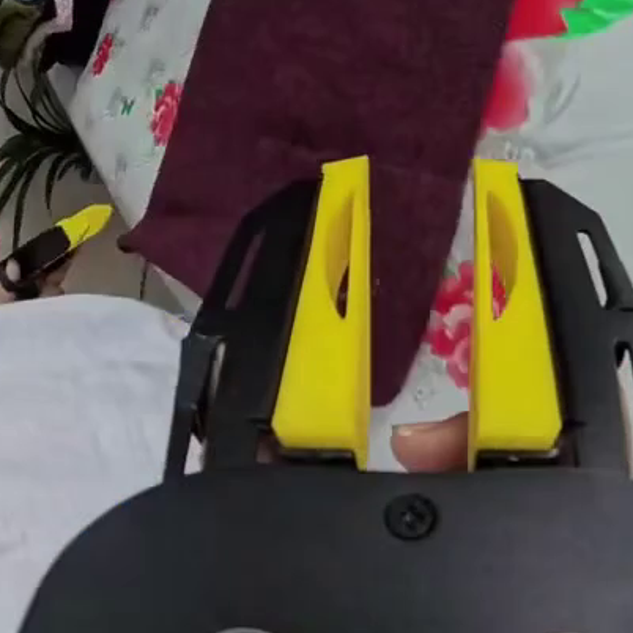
### Distance of the surface at column 0, row 112 from the lens?
127.3 centimeters

### the depth at the surface at column 3, row 93?
115.6 centimeters

### how far away is the surface at column 435, row 202 from the surface at column 0, row 112
170.2 centimeters

### Along the viewing direction, how far away is the surface at column 525, row 329?
7.2 centimeters

### What's the z-distance of the surface at column 435, row 202 from the camera?
24.2 centimeters

### What is the distance between the camera and the surface at column 292, row 136?
31.6 centimeters

### Am I right that the surface at column 523, row 356 is closer to the camera than the surface at column 408, row 325, or not?
yes

### The surface at column 523, row 356 from the surface at column 408, row 325, distance?
20.0 centimeters

